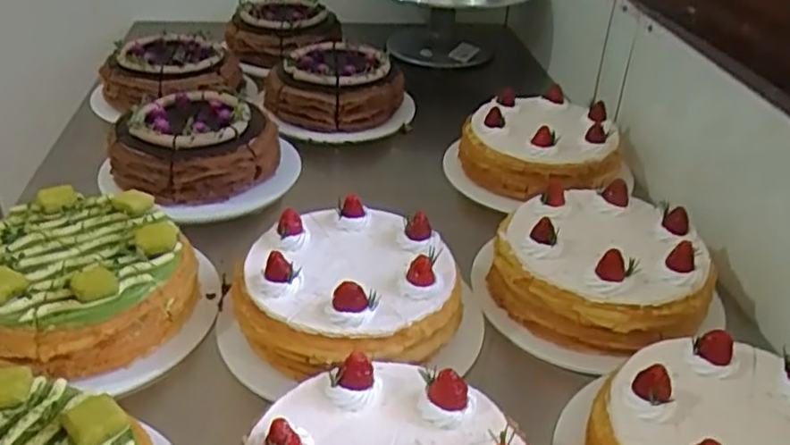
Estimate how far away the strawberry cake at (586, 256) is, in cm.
58.1
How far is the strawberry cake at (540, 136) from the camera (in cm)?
76.6
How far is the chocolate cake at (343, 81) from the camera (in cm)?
89.3
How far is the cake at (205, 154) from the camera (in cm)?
73.5
